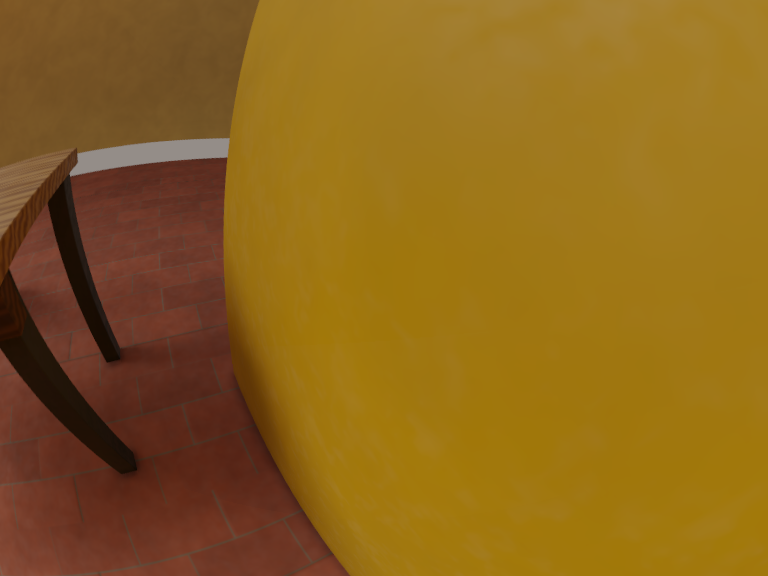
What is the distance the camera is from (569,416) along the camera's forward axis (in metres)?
0.118

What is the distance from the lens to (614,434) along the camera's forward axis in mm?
99

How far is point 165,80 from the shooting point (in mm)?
2467

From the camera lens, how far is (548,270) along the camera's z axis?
4.73 inches

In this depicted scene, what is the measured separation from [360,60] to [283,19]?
253 mm

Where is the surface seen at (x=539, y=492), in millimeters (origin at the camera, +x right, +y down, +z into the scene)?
(95, 125, 133)

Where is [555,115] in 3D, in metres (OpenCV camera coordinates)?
(0.076, -0.076, 0.100)

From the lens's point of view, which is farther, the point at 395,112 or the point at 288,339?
the point at 288,339

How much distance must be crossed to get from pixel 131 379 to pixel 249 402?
526mm

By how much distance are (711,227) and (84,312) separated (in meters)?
1.299

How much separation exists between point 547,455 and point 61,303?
6.123 ft

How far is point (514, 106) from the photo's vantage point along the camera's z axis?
11.3cm

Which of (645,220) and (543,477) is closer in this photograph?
(645,220)

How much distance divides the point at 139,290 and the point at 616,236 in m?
1.691

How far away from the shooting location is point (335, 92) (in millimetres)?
216

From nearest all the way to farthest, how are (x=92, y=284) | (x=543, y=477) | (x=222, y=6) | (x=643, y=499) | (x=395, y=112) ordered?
(x=643, y=499) < (x=543, y=477) < (x=395, y=112) < (x=92, y=284) < (x=222, y=6)

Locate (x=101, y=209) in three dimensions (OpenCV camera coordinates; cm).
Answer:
(-219.5, -61.0, 149.5)

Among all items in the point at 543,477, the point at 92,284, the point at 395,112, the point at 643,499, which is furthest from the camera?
the point at 92,284

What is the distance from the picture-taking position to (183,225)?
166.5cm

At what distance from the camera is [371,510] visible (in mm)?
319

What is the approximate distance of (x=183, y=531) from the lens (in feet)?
1.686

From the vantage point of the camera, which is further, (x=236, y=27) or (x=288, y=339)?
(x=236, y=27)

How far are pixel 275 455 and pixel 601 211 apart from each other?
96.0cm
